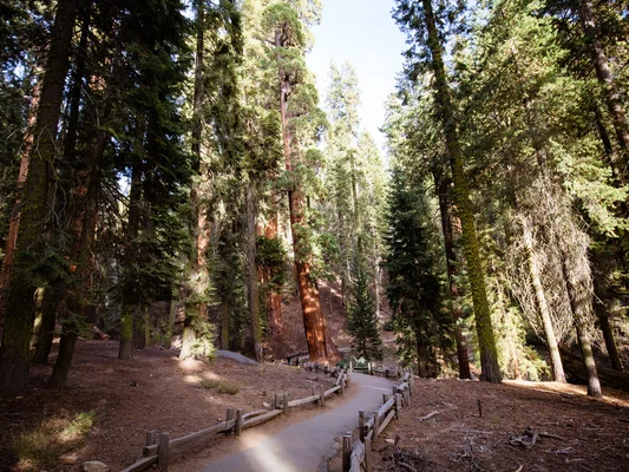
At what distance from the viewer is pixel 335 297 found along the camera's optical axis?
47.3 meters

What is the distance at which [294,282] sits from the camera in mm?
29012

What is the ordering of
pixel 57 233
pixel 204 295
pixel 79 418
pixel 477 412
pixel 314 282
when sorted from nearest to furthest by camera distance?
1. pixel 79 418
2. pixel 57 233
3. pixel 477 412
4. pixel 204 295
5. pixel 314 282

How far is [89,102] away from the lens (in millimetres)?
8911

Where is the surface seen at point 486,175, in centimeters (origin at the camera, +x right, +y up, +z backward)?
(795, 282, -1541)

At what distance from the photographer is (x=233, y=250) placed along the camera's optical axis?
20434 millimetres

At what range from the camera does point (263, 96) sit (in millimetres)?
19611

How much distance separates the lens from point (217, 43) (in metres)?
14.7

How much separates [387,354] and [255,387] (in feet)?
83.8

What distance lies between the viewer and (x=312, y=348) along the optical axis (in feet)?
57.2

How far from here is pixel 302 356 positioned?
74.9ft

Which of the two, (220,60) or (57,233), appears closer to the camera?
(57,233)

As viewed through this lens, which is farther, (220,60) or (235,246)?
(235,246)

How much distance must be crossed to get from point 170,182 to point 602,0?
14661 mm

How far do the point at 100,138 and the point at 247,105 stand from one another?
9.97m

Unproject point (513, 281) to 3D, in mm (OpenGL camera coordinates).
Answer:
(8980, -2054, -15072)

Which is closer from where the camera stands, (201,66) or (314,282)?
(201,66)

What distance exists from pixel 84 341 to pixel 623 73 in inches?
1097

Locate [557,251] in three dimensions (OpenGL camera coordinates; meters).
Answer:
(9.20, -0.61, -12.73)

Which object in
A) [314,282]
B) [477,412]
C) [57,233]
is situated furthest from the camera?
[314,282]

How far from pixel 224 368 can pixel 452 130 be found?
13.3 m

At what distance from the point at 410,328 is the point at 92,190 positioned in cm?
1775

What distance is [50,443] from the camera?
17.6ft
